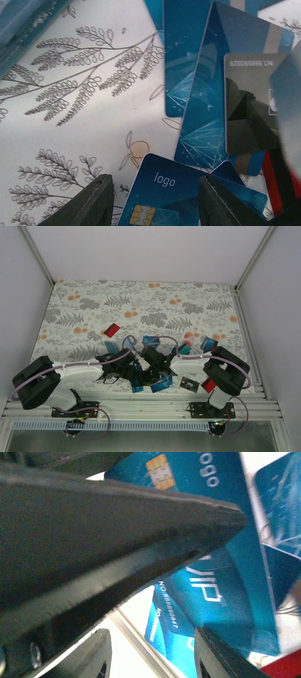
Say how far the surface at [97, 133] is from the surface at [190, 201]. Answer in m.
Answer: 0.059 m
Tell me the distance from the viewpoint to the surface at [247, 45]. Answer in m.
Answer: It's roughly 0.110 m from the lens.
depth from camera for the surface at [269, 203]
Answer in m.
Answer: 0.120 m or so.
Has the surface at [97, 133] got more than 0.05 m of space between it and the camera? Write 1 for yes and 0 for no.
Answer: 1
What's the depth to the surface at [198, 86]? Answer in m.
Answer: That's 0.106 m.
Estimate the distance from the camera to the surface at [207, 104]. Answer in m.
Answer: The depth is 0.107 m.
